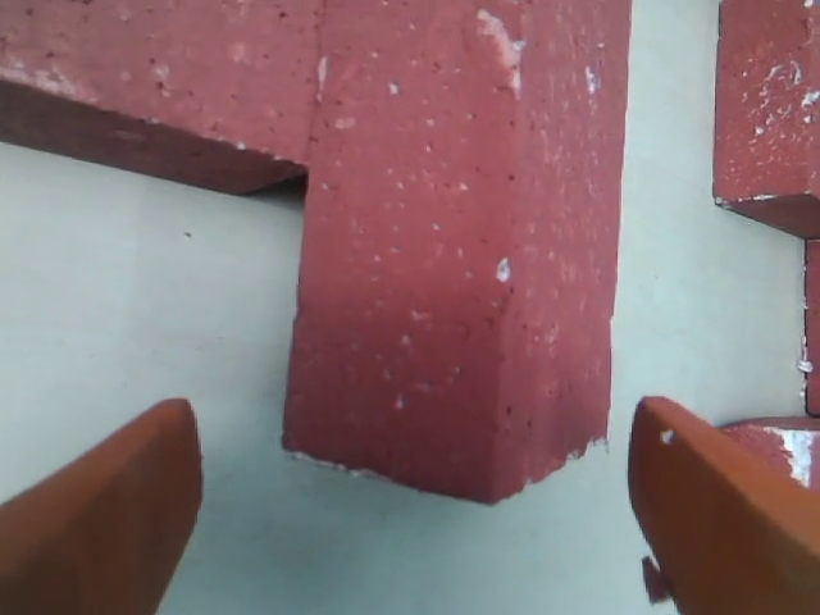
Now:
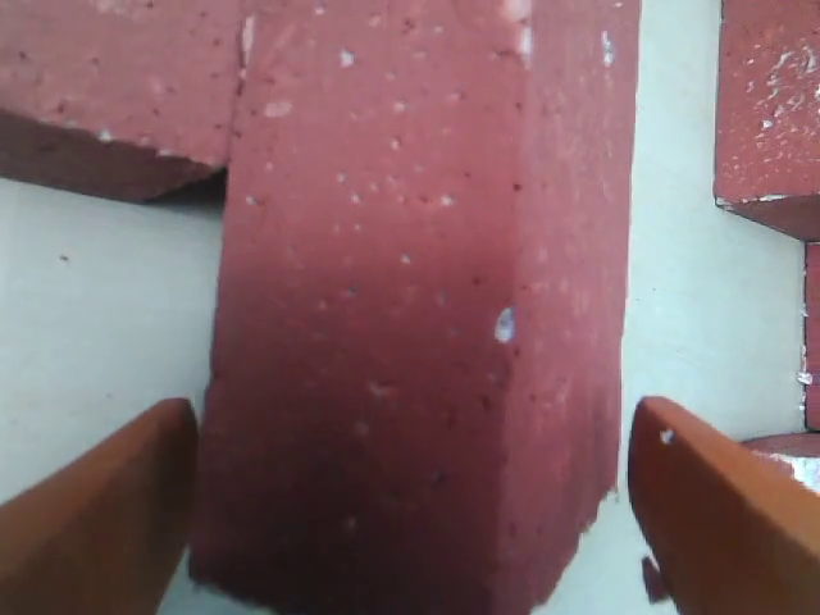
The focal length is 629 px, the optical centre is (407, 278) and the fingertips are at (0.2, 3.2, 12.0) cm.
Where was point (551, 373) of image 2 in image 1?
[540, 315]
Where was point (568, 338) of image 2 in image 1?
[555, 296]
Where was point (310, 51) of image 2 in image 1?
[368, 83]
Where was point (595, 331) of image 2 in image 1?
[582, 300]
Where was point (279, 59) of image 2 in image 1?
[345, 88]
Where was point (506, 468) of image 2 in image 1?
[503, 365]
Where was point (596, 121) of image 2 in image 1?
[580, 134]
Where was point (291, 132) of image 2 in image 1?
[354, 139]
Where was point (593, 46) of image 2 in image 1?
[577, 79]
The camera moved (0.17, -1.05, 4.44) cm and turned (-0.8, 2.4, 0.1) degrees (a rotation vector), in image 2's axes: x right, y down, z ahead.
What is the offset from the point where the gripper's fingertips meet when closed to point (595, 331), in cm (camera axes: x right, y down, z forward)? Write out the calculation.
In image 1: (582, 300)
Lens distortion: small
Corrected for the turn = (582, 300) rotated by (0.8, -2.4, -0.1) degrees = (554, 291)
Shift in x = 554 - 595 = -41 px
Pixels from centre = 554 - 407 = 147 px
Depth = (focal length * move right - pixels from centre * move ahead) / shift = (629 * 0.17 - 147 * 4.44) / (-41) = (106.93 - 652.68) / (-41) = -545.75 / (-41) = 13.3 cm
Right of the camera = (x - centre x) * depth / focal length = (595 - 407) * 13.3 / 629 = 4.0 cm
Down from the camera = (y - centre y) * depth / focal length = (331 - 278) * 13.3 / 629 = 1.1 cm
Offset = (right, down, depth) - fingertips = (4.0, 1.1, 13.3) - (0.2, 3.2, 12.0) = (3.8, -2.1, 1.3) cm
Between the fingers? no
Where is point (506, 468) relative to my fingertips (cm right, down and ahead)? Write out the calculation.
In image 1: (503, 365)
Lens distortion: small
Corrected for the turn = (503, 365) rotated by (0.8, -2.4, -0.1) degrees = (476, 355)
Shift in y = 355 - 468 = -113 px
Pixels from centre = 355 - 278 = 77 px
Depth = (focal length * move down - pixels from centre * move ahead) / shift = (629 * (-1.05) - 77 * 4.44) / (-113) = (-660.45 - 341.88) / (-113) = -1002.33 / (-113) = 8.9 cm
Right of the camera = (x - centre x) * depth / focal length = (506 - 407) * 8.9 / 629 = 1.4 cm
Down from the camera = (y - centre y) * depth / focal length = (468 - 278) * 8.9 / 629 = 2.7 cm
Offset = (right, down, depth) - fingertips = (1.4, 2.7, 8.9) - (0.2, 3.2, 12.0) = (1.2, -0.5, -3.1) cm
Between the fingers? maybe
